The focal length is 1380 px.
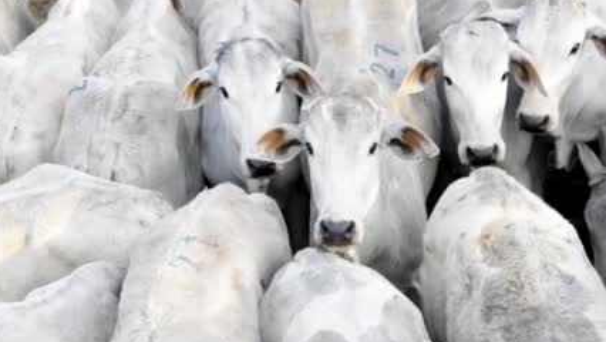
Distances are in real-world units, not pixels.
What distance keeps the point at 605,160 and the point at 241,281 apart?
2.32 m

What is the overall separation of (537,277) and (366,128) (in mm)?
1087

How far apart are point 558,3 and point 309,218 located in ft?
4.67

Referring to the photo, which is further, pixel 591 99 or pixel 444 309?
pixel 591 99

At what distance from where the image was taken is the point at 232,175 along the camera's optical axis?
5940 millimetres

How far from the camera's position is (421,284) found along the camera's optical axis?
5.10 metres

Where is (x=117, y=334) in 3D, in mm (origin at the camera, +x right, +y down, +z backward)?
(-565, 496, -4199)

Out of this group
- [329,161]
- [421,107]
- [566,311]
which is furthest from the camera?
[421,107]

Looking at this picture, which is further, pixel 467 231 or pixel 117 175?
pixel 117 175

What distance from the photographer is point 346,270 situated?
4543 mm

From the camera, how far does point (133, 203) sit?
5133mm

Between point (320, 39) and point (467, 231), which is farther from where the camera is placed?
point (320, 39)

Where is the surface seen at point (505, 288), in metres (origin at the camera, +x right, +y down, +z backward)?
(0.64, 0.37, -4.34)

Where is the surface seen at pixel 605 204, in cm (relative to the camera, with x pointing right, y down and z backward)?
(127, 14, -580)

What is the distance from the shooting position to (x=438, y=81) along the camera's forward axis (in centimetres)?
639

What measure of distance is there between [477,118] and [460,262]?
3.55 ft

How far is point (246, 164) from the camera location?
5498mm

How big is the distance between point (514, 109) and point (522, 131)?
0.41ft

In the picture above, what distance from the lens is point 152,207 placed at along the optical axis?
5.17m

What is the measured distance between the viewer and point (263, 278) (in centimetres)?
479

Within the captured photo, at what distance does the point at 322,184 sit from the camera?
511 centimetres

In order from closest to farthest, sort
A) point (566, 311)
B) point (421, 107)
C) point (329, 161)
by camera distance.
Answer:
point (566, 311) < point (329, 161) < point (421, 107)

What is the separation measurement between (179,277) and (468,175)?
64.6 inches
